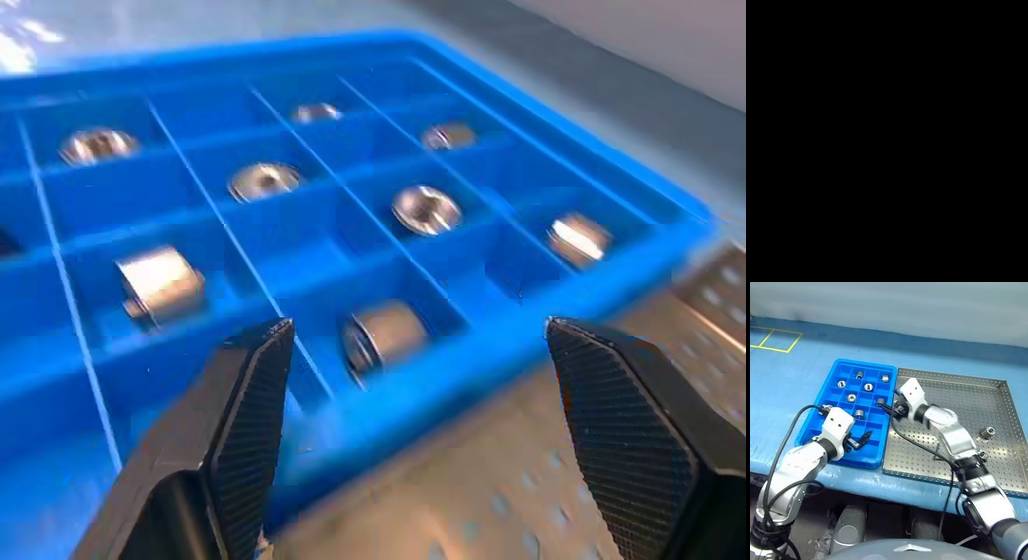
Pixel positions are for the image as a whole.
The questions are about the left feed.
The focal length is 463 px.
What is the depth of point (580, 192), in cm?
22.0
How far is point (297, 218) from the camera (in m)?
0.211
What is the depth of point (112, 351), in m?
0.135
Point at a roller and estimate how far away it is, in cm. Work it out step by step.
Pixel: (385, 331)
Edge pixels: (343, 355), (417, 315)
Apparent size = sqrt((417 - 343)**2 + (355 - 315)**2) = 84 px
Actual size ~ 3.3 cm
Depth = focal length * actual size / apparent size = 463 * 3.3 / 84 = 18.2 cm
